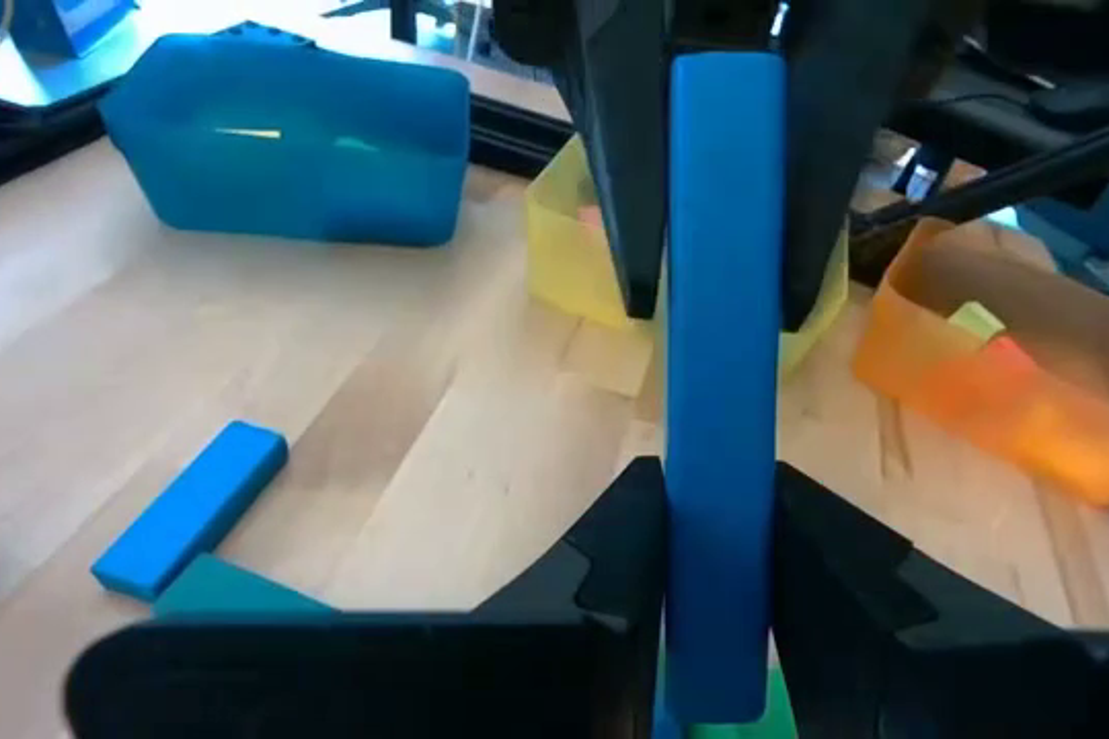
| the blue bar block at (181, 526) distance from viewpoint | 246 millimetres |
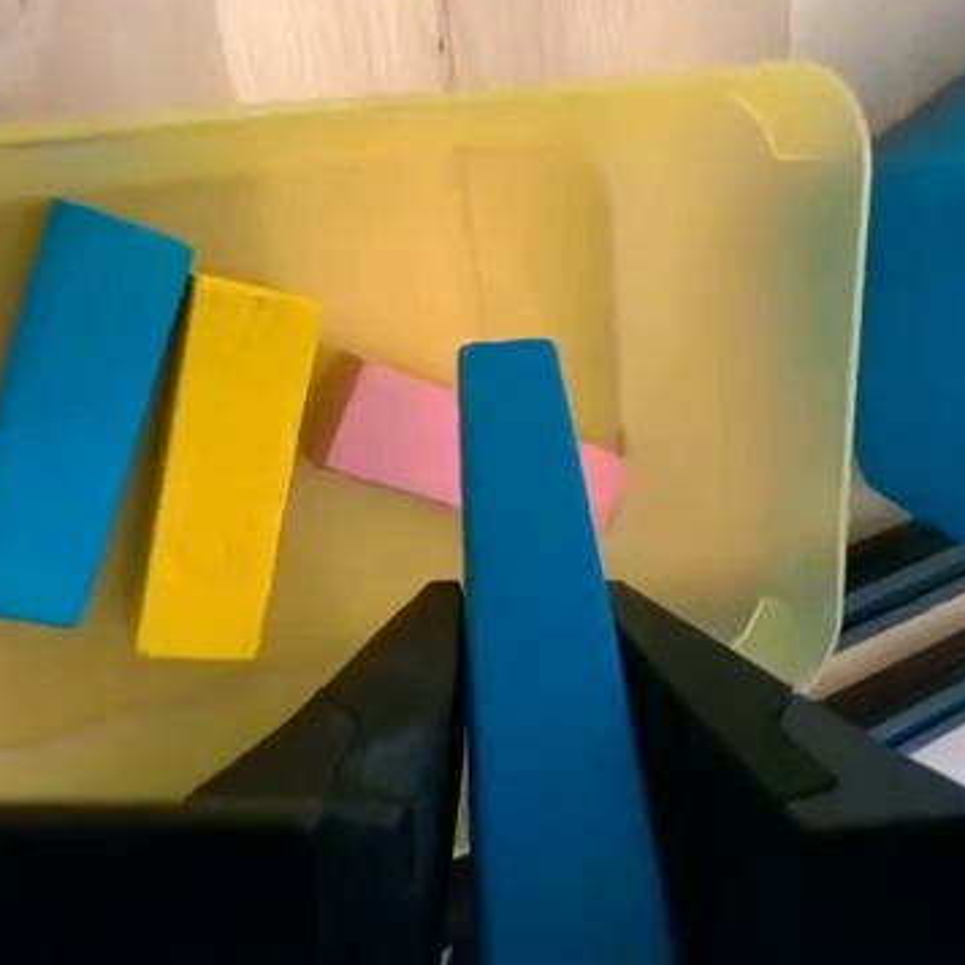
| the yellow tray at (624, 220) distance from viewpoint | 212 millimetres |
